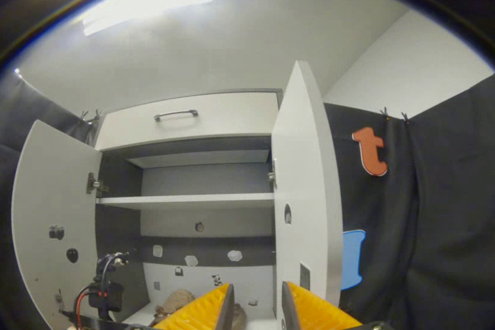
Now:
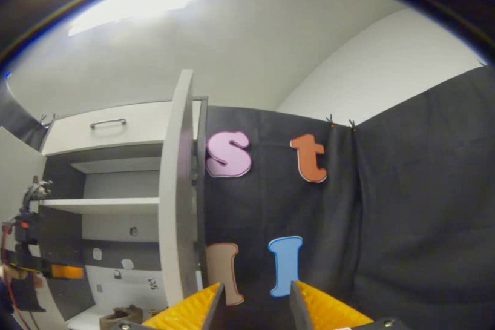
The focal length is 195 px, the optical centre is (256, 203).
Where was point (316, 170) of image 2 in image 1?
[378, 163]
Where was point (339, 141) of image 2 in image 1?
[395, 135]
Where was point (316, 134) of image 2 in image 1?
[374, 127]
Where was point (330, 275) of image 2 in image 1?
[387, 270]
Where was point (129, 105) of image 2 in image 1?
[194, 96]
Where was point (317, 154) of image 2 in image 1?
[378, 147]
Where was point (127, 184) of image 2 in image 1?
[190, 178]
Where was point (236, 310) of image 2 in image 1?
hidden
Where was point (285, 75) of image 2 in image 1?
[328, 66]
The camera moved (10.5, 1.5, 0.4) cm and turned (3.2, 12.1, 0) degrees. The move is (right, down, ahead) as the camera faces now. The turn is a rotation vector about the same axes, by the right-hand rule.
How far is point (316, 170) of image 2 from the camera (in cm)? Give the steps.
Same point in image 1: (378, 163)
Lens distortion: too large to triangulate
Depth ≈ 87.9 cm
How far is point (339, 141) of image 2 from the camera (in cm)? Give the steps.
Same point in image 1: (395, 135)
Lens distortion: too large to triangulate
Depth ≈ 94.8 cm
